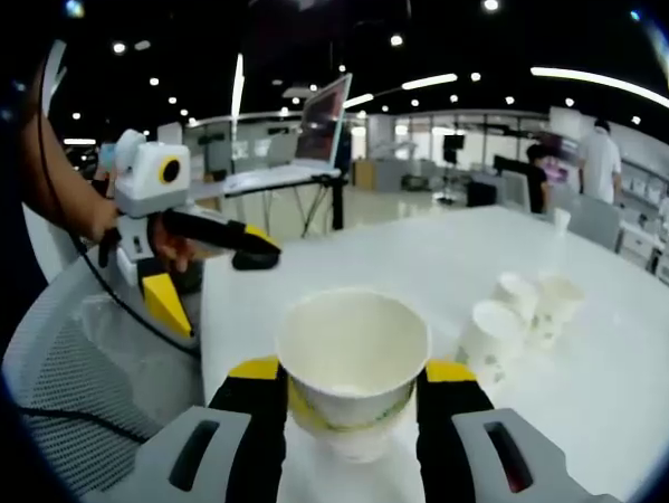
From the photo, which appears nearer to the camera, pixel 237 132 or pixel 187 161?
pixel 187 161

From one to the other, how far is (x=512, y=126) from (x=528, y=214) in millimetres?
4083

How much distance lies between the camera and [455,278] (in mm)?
369

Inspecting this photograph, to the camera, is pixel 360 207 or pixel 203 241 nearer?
pixel 203 241

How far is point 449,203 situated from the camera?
4.397 metres

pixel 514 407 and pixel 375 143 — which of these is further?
pixel 375 143

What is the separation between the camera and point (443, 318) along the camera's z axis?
0.282 metres

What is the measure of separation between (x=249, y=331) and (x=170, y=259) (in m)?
0.132

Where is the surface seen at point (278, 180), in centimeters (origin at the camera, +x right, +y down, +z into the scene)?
(-12.3, -15.5, 49.3)

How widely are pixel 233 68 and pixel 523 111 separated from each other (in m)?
6.074

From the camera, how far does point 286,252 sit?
49.7 cm

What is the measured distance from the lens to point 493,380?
144 millimetres

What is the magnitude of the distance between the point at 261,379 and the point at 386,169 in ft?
18.135

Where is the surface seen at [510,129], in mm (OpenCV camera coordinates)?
(4017, -2883, 3779)

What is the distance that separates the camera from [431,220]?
689mm

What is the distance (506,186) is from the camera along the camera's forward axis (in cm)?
187.5

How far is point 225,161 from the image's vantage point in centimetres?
553.9

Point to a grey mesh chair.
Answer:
[75, 364]
